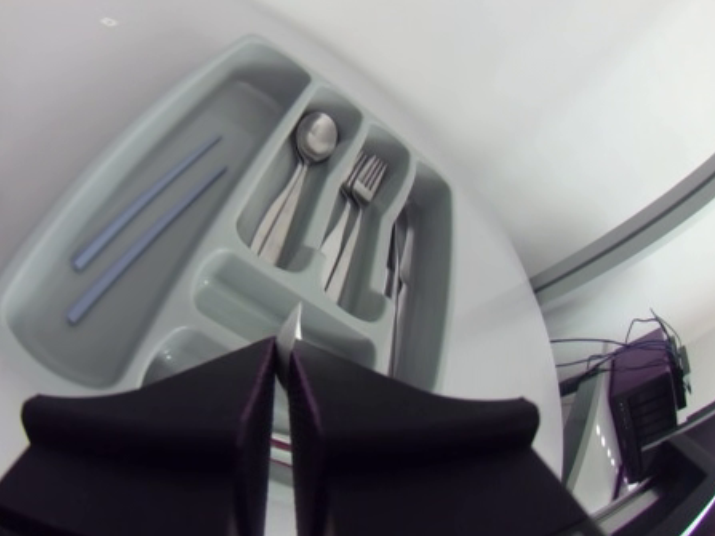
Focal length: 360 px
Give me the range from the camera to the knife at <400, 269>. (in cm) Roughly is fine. Around 36 centimetres.
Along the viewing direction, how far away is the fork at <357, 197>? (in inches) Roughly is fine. Approximately 14 inches.
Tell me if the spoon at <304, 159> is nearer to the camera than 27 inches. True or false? True
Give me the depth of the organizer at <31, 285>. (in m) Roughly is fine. Roughly 0.13 metres.
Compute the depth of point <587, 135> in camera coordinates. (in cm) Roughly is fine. I'd say 60 centimetres.
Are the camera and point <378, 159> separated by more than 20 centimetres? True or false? True
